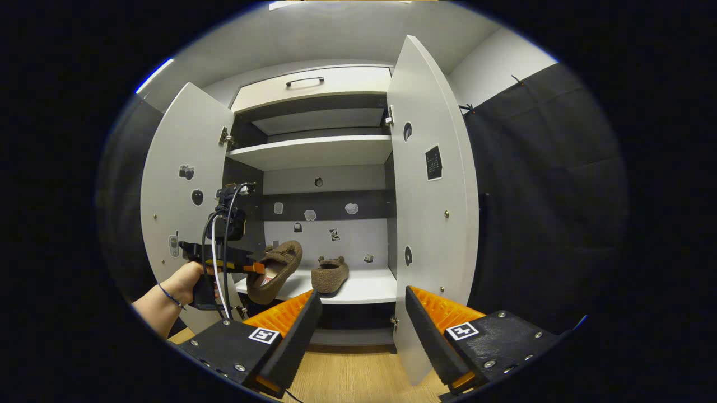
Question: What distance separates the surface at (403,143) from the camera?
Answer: approximately 32.7 cm

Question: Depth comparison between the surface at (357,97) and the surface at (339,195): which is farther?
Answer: the surface at (339,195)

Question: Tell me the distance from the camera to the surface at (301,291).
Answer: approximately 44.0 cm

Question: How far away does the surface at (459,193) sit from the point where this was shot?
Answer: approximately 15.4 cm

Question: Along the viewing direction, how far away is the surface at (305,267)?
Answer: approximately 65.7 cm

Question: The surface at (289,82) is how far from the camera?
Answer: approximately 42.1 cm

